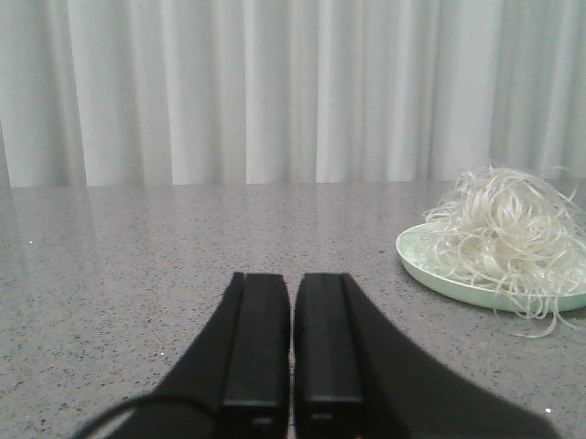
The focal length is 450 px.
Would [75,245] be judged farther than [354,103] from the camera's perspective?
No

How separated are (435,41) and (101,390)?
714 mm

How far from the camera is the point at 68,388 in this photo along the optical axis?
274mm

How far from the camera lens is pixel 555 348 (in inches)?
11.94

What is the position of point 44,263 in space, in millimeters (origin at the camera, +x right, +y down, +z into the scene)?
(-256, 66, 465)

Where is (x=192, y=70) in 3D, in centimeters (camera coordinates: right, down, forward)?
(-17.0, -21.6, 75.8)

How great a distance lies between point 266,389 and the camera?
0.074 m

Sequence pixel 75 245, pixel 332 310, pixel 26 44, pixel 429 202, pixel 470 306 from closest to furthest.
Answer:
1. pixel 332 310
2. pixel 470 306
3. pixel 75 245
4. pixel 429 202
5. pixel 26 44

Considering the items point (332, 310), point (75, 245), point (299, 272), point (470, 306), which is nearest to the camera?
point (332, 310)

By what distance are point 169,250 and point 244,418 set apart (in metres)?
0.445

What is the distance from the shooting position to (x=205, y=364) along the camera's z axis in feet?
0.252

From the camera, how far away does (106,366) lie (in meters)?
0.294

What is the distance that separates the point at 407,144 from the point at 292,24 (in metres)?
0.283

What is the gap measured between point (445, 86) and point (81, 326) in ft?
2.230

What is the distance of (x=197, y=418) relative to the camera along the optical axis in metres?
0.064

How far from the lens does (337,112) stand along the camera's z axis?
0.775 metres

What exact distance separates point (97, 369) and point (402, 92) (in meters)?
0.634

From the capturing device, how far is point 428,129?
0.815 meters

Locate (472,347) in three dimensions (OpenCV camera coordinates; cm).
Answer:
(12.1, 10.1, 30.6)

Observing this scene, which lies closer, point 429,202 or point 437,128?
point 429,202

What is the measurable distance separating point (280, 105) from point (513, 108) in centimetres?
41.0

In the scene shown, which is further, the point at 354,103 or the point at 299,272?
the point at 354,103

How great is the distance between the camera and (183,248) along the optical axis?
0.498 meters
